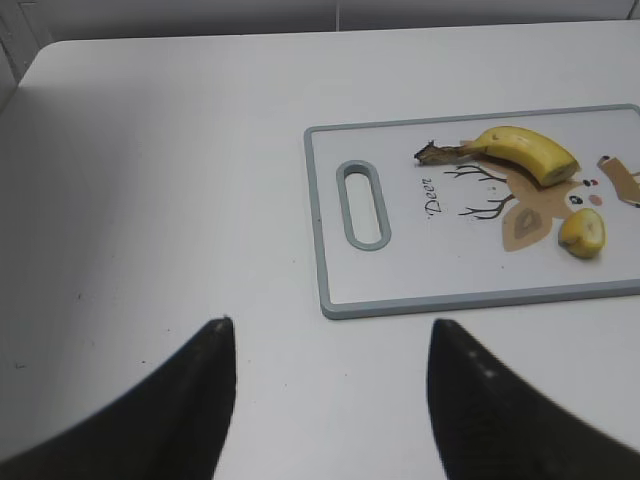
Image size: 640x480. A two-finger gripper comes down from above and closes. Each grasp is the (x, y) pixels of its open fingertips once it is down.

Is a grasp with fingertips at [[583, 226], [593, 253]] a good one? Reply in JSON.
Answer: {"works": false, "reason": "too_narrow"}

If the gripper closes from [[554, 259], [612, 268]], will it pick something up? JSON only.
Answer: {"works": false, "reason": "slips"}

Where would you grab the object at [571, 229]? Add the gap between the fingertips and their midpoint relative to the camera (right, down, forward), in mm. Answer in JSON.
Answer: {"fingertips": [[547, 238], [609, 240]], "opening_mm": 50, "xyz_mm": [215, 13, 417]}

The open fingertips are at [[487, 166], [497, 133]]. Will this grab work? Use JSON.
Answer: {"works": true}

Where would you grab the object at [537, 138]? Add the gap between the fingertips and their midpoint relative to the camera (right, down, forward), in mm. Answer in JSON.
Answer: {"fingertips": [[481, 170], [483, 129]], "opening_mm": 62, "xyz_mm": [158, -75, 490]}

